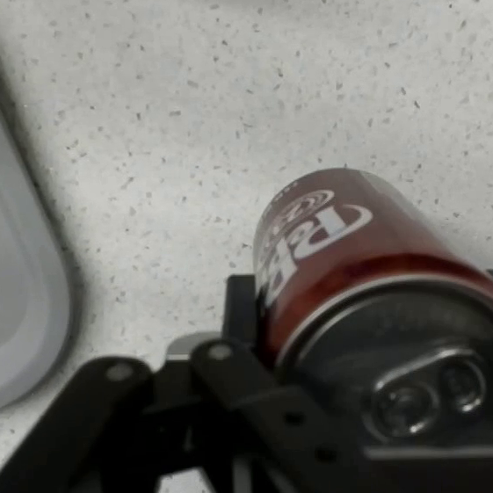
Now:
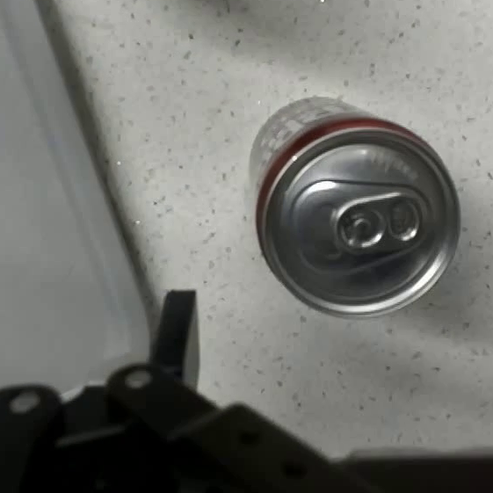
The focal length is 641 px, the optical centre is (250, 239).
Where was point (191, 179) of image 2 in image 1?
[103, 120]
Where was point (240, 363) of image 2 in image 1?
[170, 314]
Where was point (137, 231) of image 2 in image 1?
[51, 178]
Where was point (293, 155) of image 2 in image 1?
moved
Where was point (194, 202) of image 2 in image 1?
[109, 145]
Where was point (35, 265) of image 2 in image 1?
out of view
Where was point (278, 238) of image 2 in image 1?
moved
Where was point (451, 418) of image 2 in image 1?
hidden
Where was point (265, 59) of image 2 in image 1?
out of view
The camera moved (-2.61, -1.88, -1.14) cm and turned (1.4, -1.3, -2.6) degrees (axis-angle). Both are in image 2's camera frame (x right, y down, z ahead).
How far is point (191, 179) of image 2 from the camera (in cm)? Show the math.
Match in image 1: (103, 120)
Lens distortion: small
Without the rotation = (103, 120) rotated by (-1.4, 1.3, 2.6) degrees = (124, 131)
Disparity in x = 124 − 191 = -67 px
Pixels from centre = 124 − 250 = -126 px
Depth = (focal length × move right − pixels from centre × move ahead) / disparity = (641 × (-2.61) − (-126) × (-1.14)) / (-67) = (-1673.01 − 143.64) / (-67) = -1816.65 / (-67) = 27.1 cm
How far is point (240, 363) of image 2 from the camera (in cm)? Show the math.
Match in image 1: (170, 314)
Lens distortion: small
Without the rotation = (170, 314) rotated by (-1.4, 1.3, 2.6) degrees = (181, 326)
Disparity in x = 181 − 240 = -59 px
Pixels from centre = 181 − 250 = -69 px
Depth = (focal length × move right − pixels from centre × move ahead) / disparity = (641 × (-2.61) − (-69) × (-1.14)) / (-59) = (-1673.01 − 78.66) / (-59) = -1751.67 / (-59) = 29.7 cm
